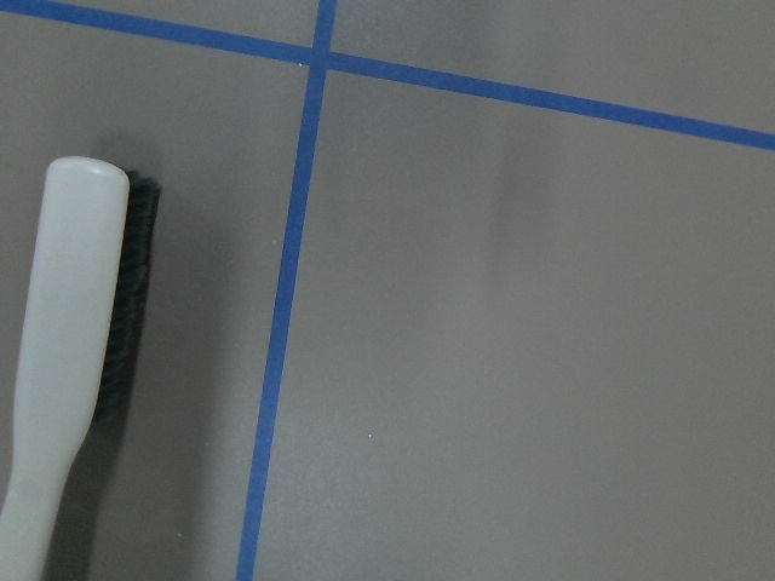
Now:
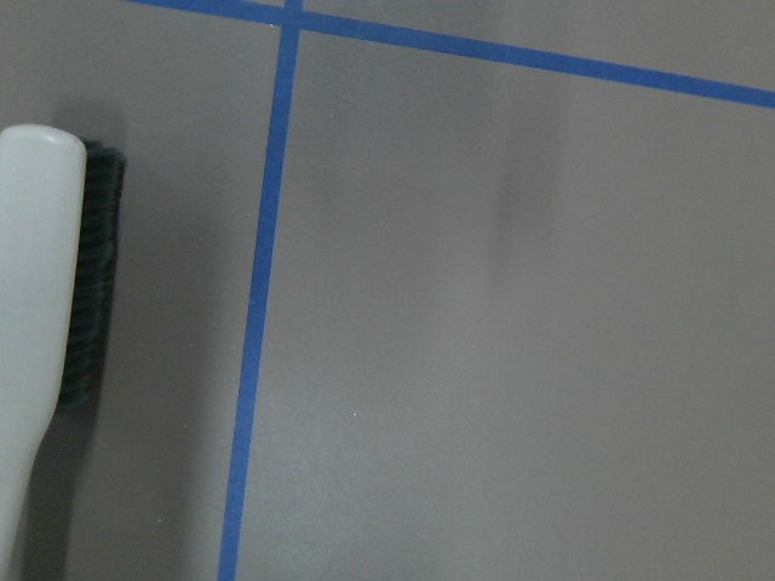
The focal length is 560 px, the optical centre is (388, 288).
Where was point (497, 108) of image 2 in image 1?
[511, 145]
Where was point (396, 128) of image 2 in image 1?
[416, 163]
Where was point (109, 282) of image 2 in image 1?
[139, 304]
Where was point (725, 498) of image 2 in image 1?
[726, 523]
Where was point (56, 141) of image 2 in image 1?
[101, 172]
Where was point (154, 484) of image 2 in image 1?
[175, 499]
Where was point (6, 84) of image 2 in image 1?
[49, 114]
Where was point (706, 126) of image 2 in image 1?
[709, 165]
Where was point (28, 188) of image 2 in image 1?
[73, 215]
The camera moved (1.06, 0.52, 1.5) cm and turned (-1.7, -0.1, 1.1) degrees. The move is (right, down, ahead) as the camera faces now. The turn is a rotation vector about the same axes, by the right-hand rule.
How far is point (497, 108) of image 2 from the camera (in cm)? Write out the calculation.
In image 1: (511, 145)
Lens distortion: small
With the camera's turn undone = (511, 145) rotated by (1.7, 0.1, -1.1) degrees = (510, 125)
Parallax in y = 125 − 108 = 17 px
Pixels from centre = 125 − 288 = -163 px
Depth = (focal length × move down − pixels from centre × move ahead) ÷ parallax = (560 × 0.52 − (-163) × 1.5) ÷ 17 = (291.2 − (-244.5)) ÷ 17 = 535.7 ÷ 17 = 31.5 cm
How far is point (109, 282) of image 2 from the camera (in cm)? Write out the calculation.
In image 1: (139, 304)
Lens distortion: small
With the camera's turn undone = (139, 304) rotated by (1.7, 0.1, -1.1) degrees = (140, 292)
Parallax in x = 140 − 109 = 31 px
Pixels from centre = 140 − 388 = -248 px
Depth = (focal length × move right − pixels from centre × move ahead) ÷ parallax = (560 × 1.06 − (-248) × 1.5) ÷ 31 = (593.6 − (-372)) ÷ 31 = 965.6 ÷ 31 = 31.1 cm
